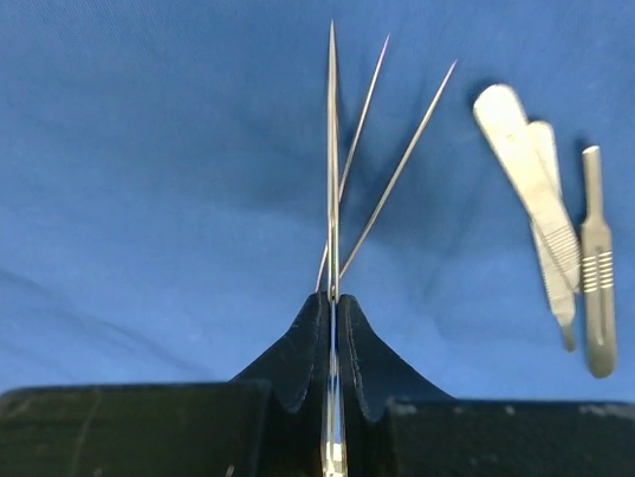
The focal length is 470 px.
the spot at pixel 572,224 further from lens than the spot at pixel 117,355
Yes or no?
no

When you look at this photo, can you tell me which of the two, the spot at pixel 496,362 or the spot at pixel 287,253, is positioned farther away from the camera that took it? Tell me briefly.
I think the spot at pixel 496,362.

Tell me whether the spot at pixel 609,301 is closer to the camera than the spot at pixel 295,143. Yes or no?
no

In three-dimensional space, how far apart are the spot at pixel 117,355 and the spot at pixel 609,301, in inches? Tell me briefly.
approx 8.4 in

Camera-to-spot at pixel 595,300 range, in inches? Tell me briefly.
About 6.5 in from the camera.

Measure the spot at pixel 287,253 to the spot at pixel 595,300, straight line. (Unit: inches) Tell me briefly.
My estimate is 4.5 in.

